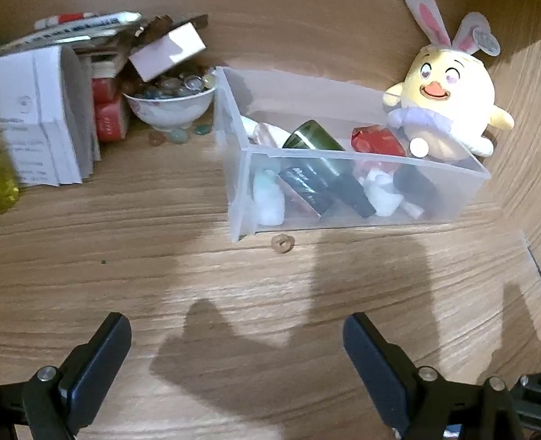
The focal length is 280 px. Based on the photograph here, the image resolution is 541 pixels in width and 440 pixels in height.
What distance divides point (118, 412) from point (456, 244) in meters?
0.320

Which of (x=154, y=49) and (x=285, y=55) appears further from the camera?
(x=285, y=55)

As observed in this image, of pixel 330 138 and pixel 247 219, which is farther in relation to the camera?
pixel 330 138

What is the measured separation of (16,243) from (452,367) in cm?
35.7

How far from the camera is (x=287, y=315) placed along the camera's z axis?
16.6 centimetres

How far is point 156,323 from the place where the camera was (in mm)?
145

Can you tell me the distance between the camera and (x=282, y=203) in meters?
0.185

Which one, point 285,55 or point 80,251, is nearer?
point 80,251

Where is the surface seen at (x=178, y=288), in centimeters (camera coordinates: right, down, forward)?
(-5.8, 4.3, 16.4)

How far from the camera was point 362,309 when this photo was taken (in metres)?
0.178

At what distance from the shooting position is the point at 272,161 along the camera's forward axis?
0.153 metres

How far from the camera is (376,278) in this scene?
0.649 feet

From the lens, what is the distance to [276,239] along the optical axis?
20.8 cm

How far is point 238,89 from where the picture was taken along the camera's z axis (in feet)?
0.877

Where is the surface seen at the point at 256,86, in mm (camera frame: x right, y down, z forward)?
(-12, -141, 269)

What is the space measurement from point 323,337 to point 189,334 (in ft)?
0.268

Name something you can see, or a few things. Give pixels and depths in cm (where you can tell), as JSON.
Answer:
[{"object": "clear plastic bin", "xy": [351, 191]}, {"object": "small ring", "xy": [282, 243]}, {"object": "dark green bottle", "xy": [322, 146]}, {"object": "yellow chick plush", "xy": [448, 100], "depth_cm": 29.2}]

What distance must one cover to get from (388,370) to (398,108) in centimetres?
34.9
